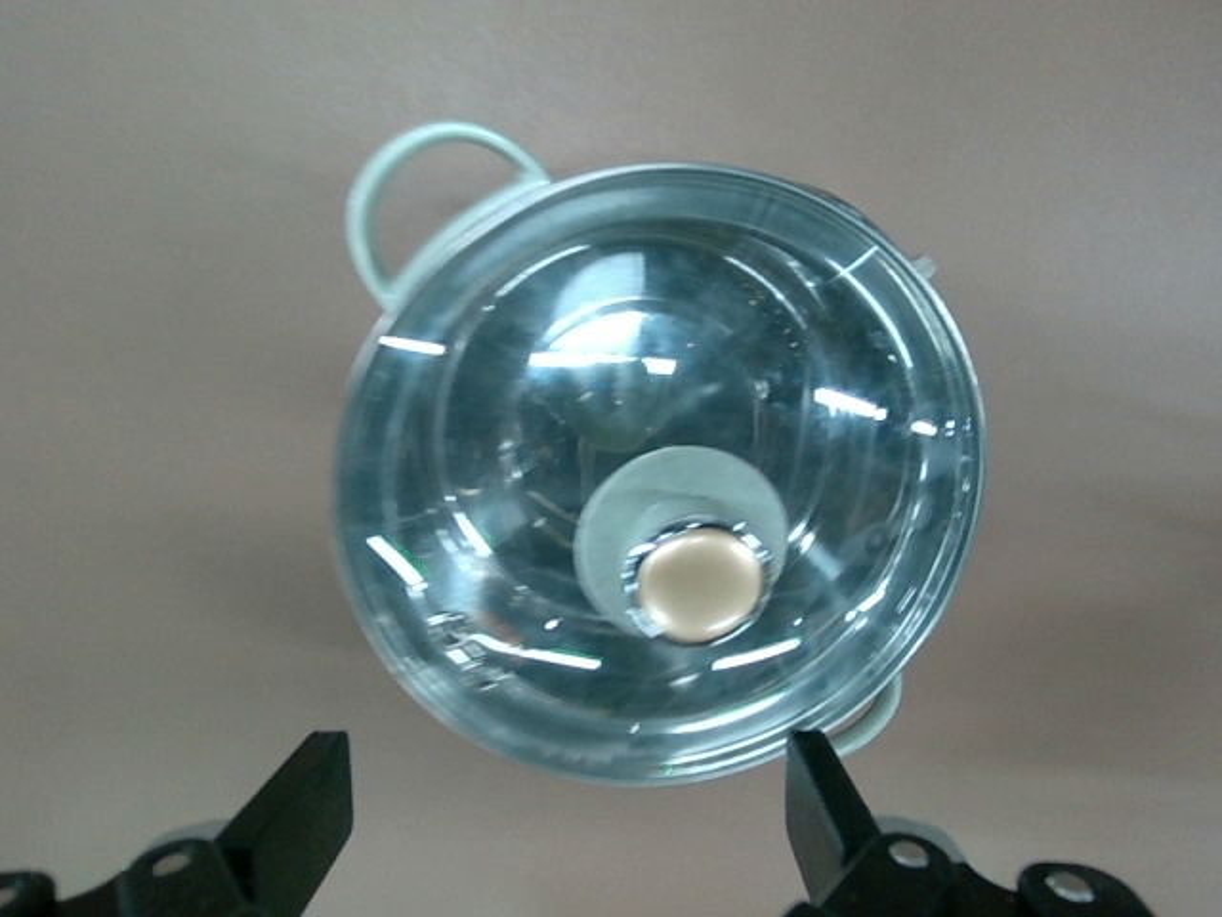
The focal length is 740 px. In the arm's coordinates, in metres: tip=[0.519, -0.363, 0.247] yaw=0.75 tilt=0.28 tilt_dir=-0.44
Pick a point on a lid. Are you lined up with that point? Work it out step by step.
Lid: pixel (766, 516)
Where the gripper would land: (546, 427)
Error right in the image ≈ 0.070 m
Error up in the image ≈ 0.014 m, ignoring height (the point only appears below the landing spot because of the viewpoint)
Image right, in the arm's axes = (cos(yaw), sin(yaw)) = (cos(0.75), sin(0.75)) = (0.732, 0.682)
Image up, in the arm's axes = (-sin(yaw), cos(yaw)) = (-0.682, 0.732)
Move = error right × image right + error up × image up = 0.070 × (0.732, 0.682) + 0.014 × (-0.682, 0.732) = (0.042, 0.058) m
Target = tip + move = (0.519, -0.363) + (0.042, 0.058) = (0.561, -0.305) m
Distance to move = √(0.042² + 0.058²) = 0.072 m
Lined up (within 0.02 m)? 0.072 ≥ 0.02, so no
